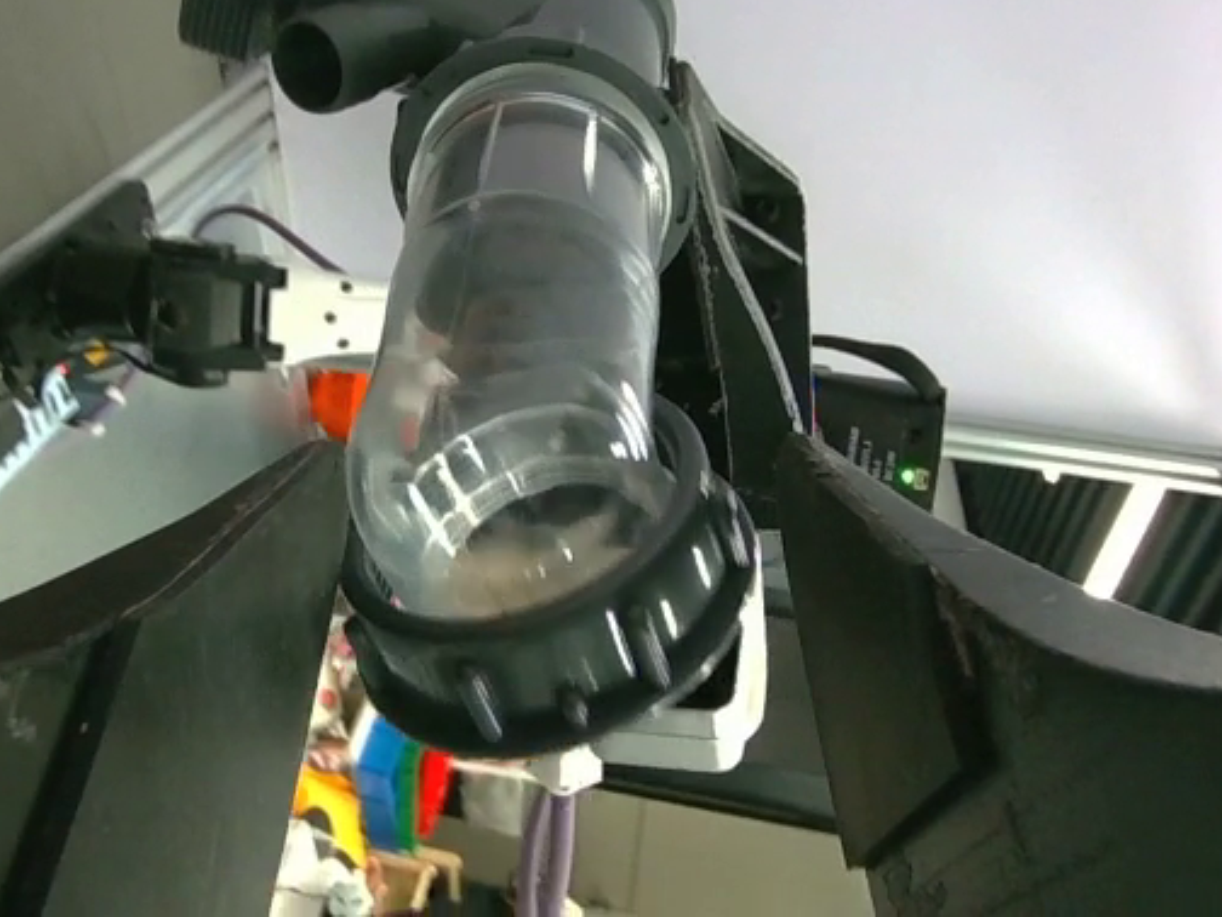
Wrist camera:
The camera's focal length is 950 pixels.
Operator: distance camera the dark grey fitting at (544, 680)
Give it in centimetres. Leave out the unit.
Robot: 13.3
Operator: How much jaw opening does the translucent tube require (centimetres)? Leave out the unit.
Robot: 4.5
